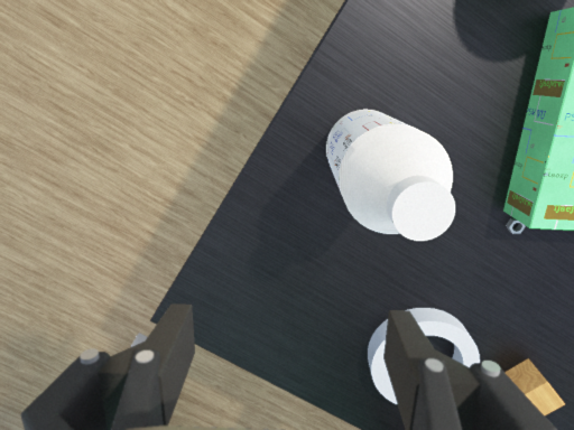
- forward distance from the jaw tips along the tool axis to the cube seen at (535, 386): 8.2 in
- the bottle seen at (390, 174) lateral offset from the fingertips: right: 2.1 in
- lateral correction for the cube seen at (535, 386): right
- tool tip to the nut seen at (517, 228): 12.7 in
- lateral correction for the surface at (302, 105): right: 0.3 in
